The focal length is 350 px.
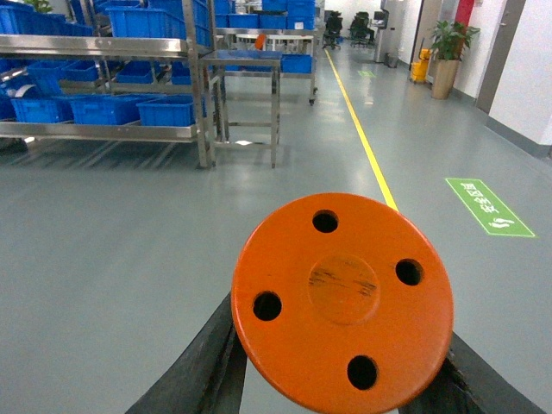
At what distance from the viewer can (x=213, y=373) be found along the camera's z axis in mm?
64

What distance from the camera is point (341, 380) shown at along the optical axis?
6.3cm

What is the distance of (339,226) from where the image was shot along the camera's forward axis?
0.228 ft

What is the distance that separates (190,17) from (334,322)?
244.9cm

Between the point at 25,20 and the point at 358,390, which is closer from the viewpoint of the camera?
the point at 358,390

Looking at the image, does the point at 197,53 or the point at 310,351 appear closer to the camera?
the point at 310,351

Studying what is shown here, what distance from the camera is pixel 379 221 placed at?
0.070 meters

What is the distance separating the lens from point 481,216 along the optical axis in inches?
83.23

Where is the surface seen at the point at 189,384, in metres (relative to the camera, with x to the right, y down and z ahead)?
(-0.017, 0.031, 0.062)

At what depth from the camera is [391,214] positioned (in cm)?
7.2

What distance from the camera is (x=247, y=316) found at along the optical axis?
0.066 metres

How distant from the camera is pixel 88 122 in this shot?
241.4 centimetres

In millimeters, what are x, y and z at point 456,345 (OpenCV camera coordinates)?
(35, 26, 68)

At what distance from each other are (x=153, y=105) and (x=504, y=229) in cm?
232.9

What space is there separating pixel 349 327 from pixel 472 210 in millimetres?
2425

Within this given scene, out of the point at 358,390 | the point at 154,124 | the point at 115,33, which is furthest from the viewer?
the point at 154,124

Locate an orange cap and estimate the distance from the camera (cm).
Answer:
(342, 297), 6.8 cm

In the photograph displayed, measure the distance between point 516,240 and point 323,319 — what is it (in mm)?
2245
